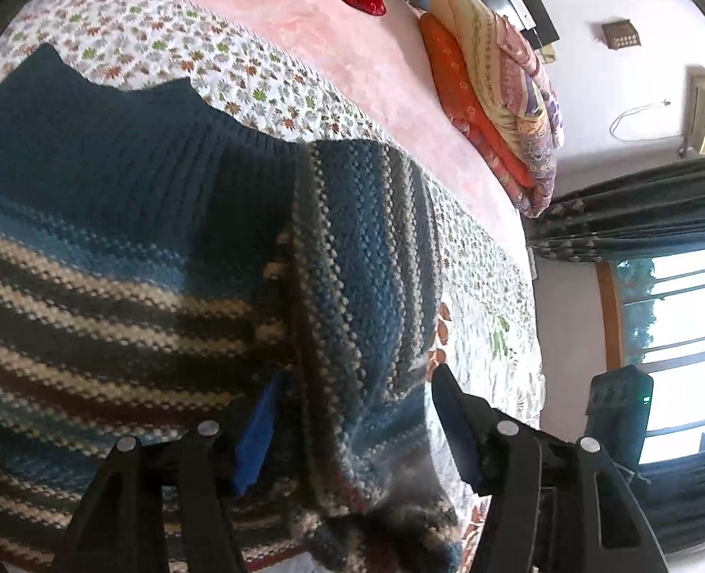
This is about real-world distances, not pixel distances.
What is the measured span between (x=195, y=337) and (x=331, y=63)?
0.338m

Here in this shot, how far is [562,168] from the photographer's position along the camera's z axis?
2.022 m

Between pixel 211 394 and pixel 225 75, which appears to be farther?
pixel 225 75

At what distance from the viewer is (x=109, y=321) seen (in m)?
0.088

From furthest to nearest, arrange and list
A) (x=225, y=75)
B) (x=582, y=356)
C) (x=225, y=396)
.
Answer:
1. (x=582, y=356)
2. (x=225, y=75)
3. (x=225, y=396)

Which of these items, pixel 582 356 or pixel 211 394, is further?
pixel 582 356

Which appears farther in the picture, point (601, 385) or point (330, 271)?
point (601, 385)

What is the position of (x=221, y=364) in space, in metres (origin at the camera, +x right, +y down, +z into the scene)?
(-0.057, 0.033, 0.118)

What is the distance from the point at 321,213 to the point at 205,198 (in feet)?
0.207

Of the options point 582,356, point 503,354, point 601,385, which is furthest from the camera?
point 582,356

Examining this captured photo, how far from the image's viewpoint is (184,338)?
0.109 meters

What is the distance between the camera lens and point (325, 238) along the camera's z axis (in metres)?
0.121

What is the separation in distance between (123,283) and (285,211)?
0.097m

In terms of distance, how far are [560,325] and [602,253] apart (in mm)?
688

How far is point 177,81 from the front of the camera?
134 mm

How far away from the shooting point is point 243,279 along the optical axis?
0.447ft

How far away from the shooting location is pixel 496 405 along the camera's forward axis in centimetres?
41.3

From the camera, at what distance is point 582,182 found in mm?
1944

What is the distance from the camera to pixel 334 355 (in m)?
0.110

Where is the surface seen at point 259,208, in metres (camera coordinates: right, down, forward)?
(-0.051, -0.043, 0.153)

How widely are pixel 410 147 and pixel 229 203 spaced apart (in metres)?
0.304

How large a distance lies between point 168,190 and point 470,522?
50.6 cm

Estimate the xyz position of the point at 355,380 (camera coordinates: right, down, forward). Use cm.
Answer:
(0.1, 3.5, 10.8)
